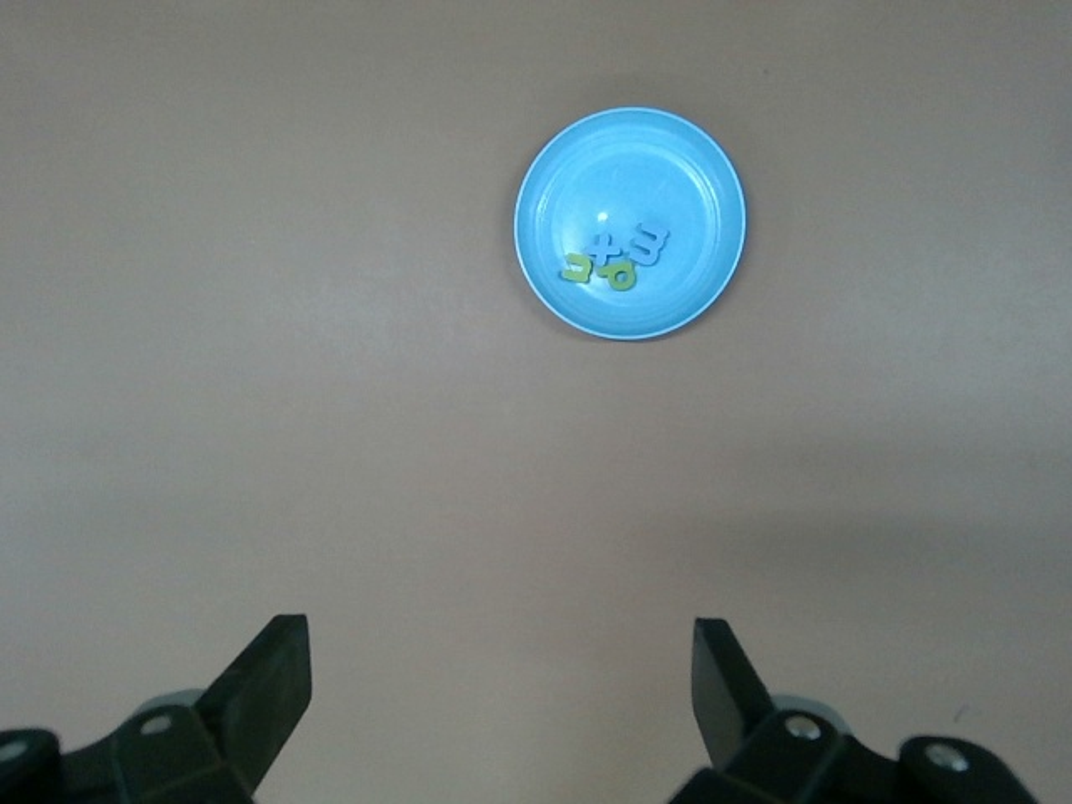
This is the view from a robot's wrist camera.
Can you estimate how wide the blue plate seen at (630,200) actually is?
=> Approx. 19.9 cm
